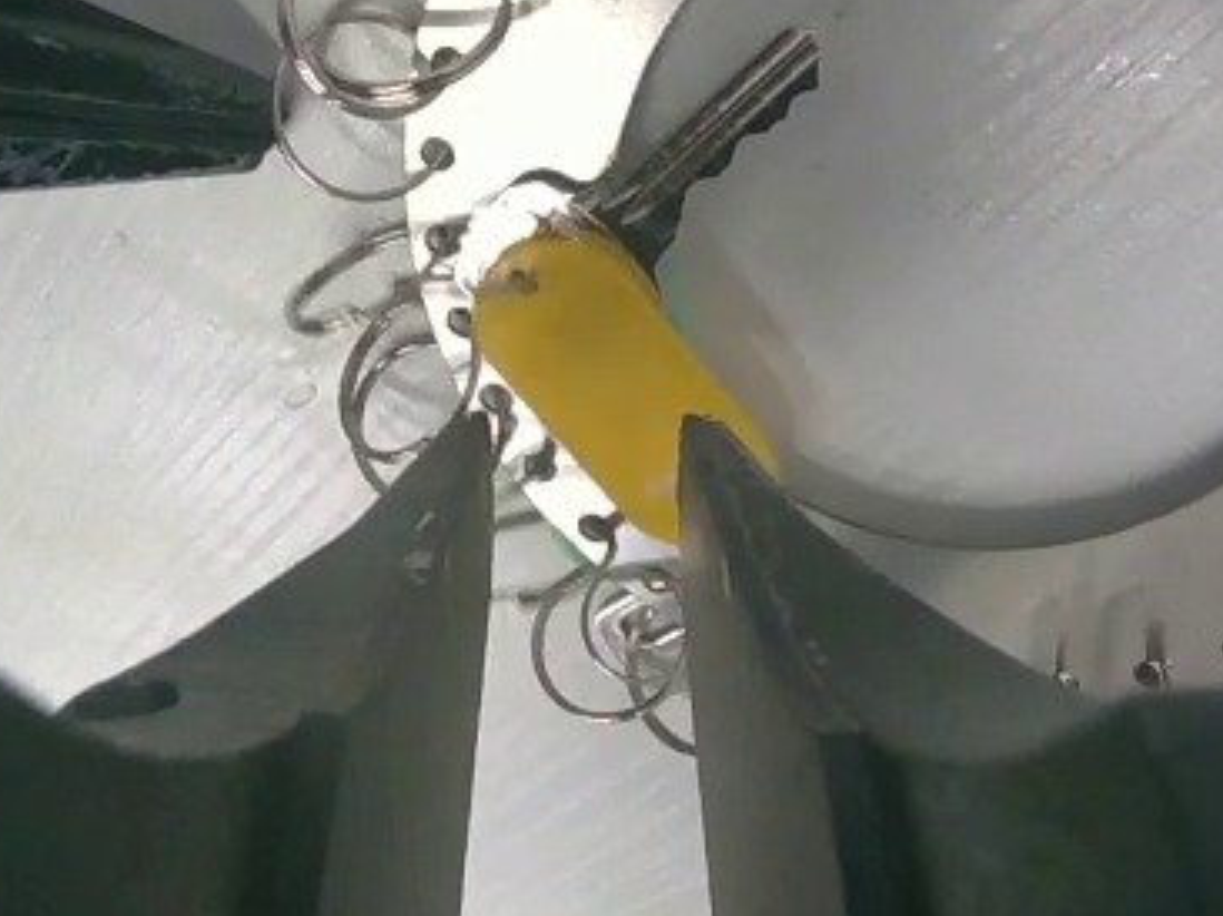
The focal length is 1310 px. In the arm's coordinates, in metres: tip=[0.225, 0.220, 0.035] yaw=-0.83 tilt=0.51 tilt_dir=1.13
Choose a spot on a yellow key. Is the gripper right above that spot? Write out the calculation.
Yellow key: pixel (613, 356)
Where the gripper would land: (606, 386)
Error right in the image ~ 0.001 m
Error up in the image ~ 0.004 m
Image right, in the arm's axes = (cos(yaw), sin(yaw)) = (cos(-0.83), sin(-0.83)) = (0.675, -0.738)
Image up, in the arm's axes = (-sin(yaw), cos(yaw)) = (0.738, 0.675)
Move = error right * image right + error up * image up = 0.001 * (0.675, -0.738) + 0.004 * (0.738, 0.675) = (0.004, 0.002) m
Target = tip + move = (0.225, 0.220) + (0.004, 0.002) = (0.229, 0.222) m
Length of the move = sqrt(0.004**2 + 0.002**2) = 0.004 m
Lined up (within 0.02 m)? 0.004 < 0.02, so yes
